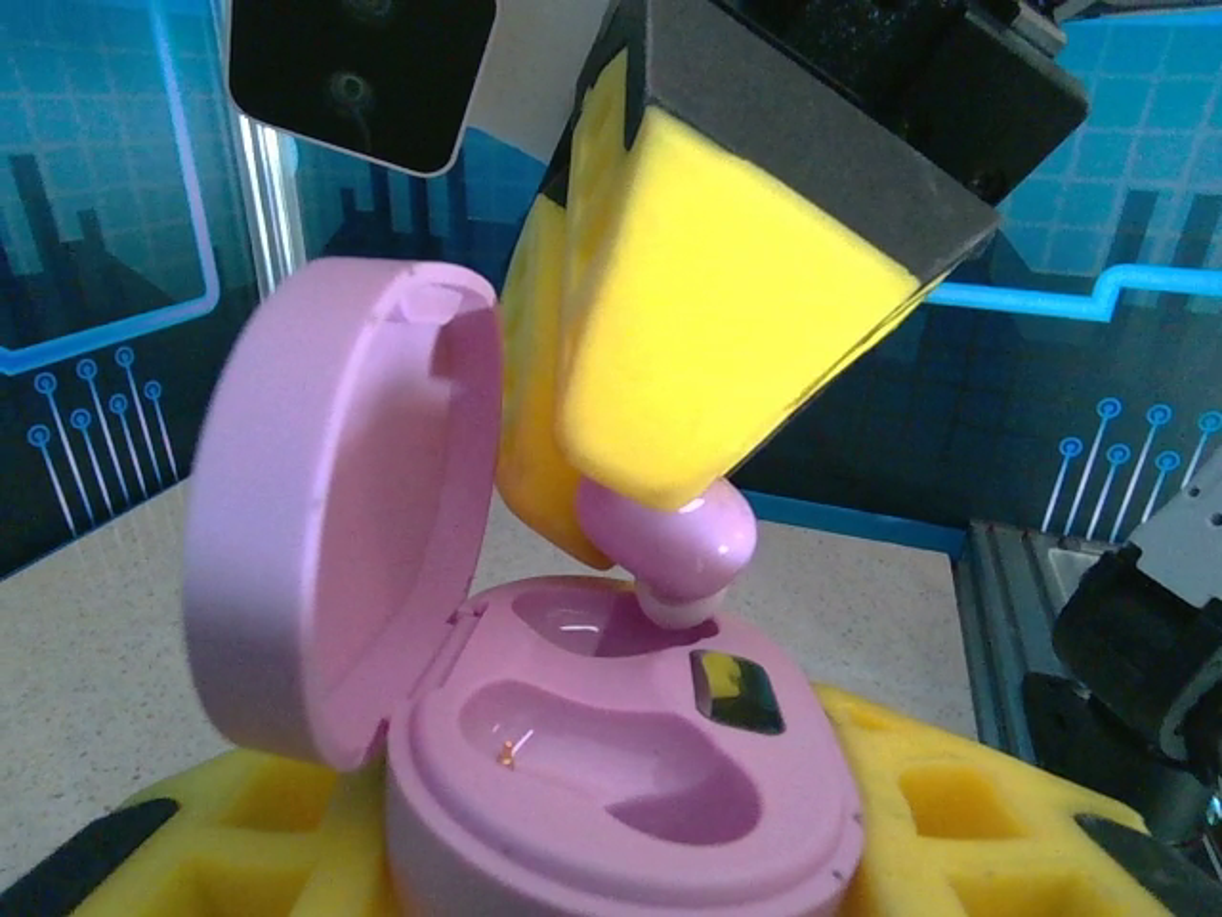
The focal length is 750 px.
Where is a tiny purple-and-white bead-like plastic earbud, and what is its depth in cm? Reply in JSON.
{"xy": [684, 554], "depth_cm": 7.9}
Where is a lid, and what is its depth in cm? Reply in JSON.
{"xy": [316, 497], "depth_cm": 5.4}
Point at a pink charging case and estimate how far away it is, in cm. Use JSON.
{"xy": [579, 768], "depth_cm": 6.9}
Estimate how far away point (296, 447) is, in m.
0.054
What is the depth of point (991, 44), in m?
0.103
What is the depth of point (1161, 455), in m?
0.610
